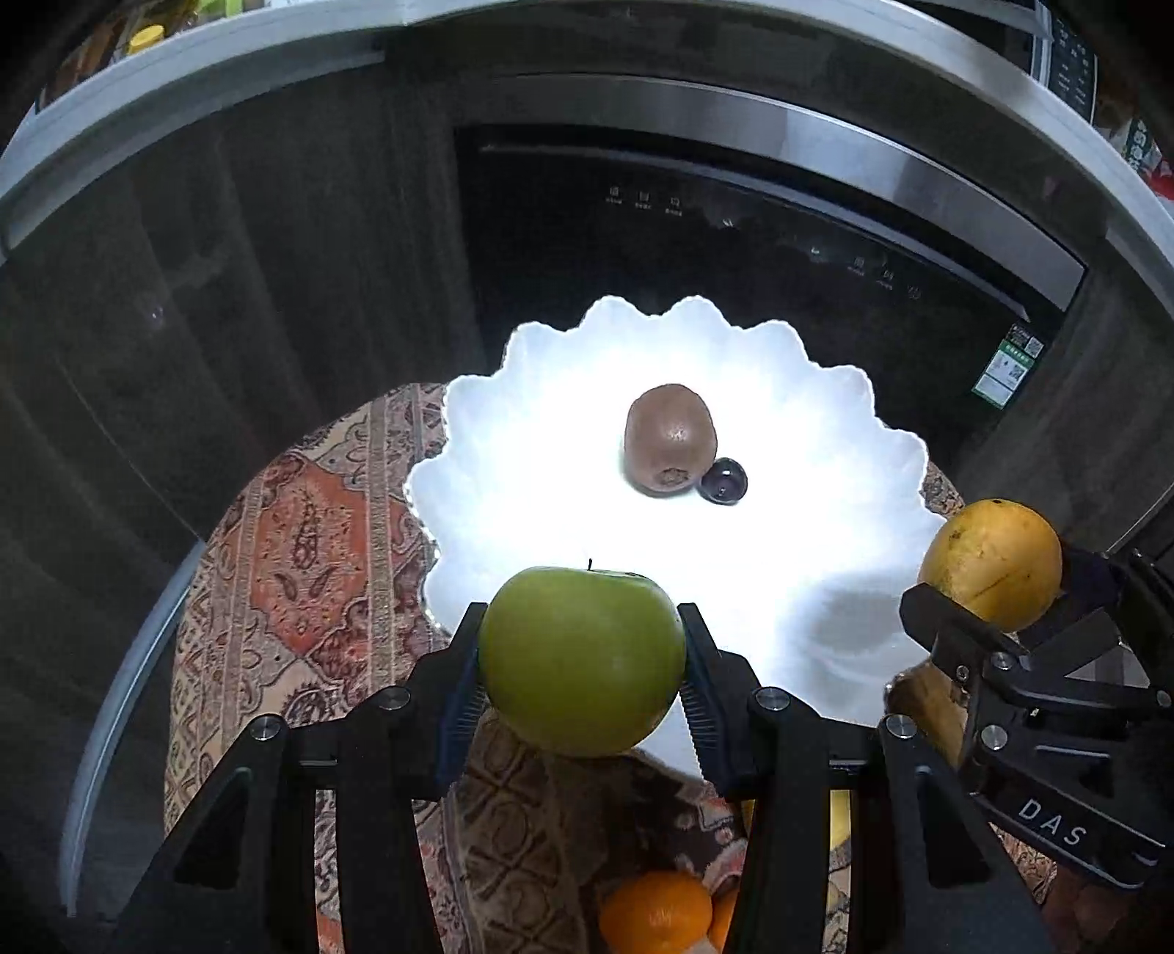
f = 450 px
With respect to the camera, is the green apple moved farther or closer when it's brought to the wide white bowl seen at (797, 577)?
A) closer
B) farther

B) farther

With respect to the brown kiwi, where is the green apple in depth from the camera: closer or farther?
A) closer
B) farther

A) closer

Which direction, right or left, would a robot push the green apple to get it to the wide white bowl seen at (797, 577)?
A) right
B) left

A) right

